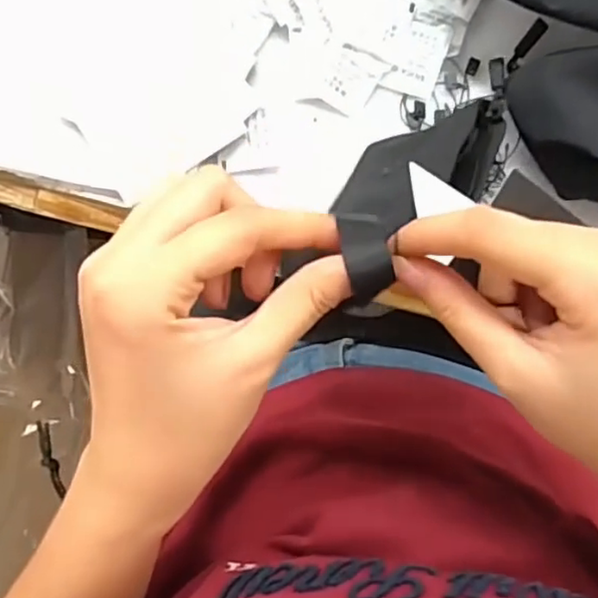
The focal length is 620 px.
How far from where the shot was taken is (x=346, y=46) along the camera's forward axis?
389 mm

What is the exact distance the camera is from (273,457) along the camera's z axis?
1.086 ft

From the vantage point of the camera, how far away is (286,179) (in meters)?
0.412

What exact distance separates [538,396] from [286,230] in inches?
3.96

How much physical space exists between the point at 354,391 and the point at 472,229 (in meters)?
0.172

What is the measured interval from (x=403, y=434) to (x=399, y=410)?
0.046 feet

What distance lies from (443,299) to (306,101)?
0.233m

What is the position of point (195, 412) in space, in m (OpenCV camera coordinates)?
(-0.032, 0.037, 0.204)

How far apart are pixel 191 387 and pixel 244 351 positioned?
0.066 feet

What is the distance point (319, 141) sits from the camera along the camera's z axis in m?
0.407

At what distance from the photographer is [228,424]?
0.692 feet

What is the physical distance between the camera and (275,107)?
40.4 centimetres

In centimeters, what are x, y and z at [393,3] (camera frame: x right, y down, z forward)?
(5.9, -18.1, 38.5)

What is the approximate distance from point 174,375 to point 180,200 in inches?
2.25

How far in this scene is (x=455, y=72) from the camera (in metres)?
0.390

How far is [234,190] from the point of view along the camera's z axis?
8.57 inches

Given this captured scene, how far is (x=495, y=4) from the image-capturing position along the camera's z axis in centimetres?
38.4

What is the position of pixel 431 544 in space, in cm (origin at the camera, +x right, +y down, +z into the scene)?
(6.0, 11.0, 26.8)
